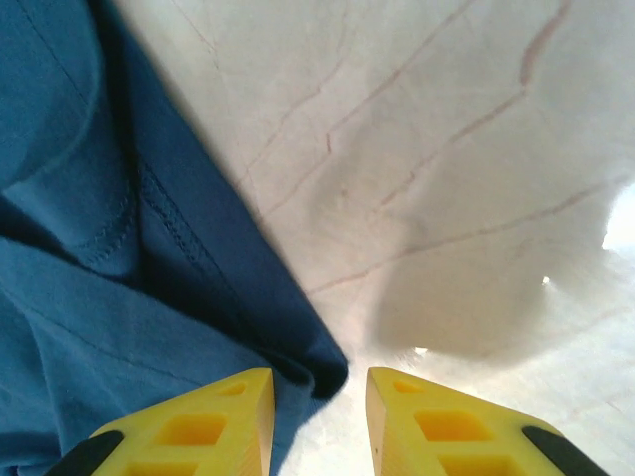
distance from camera to point 466,203? Measure in mm. Reply in plain English.
Answer:
Depth: 74 mm.
How far back from the lens is point 98,245? Measure in mm. Reply in plain English.
Answer:
The camera is 96 mm from point 98,245.
distance from camera to point 256,350? Measure in mm. Reply in plain English.
Answer:
Its depth is about 104 mm.
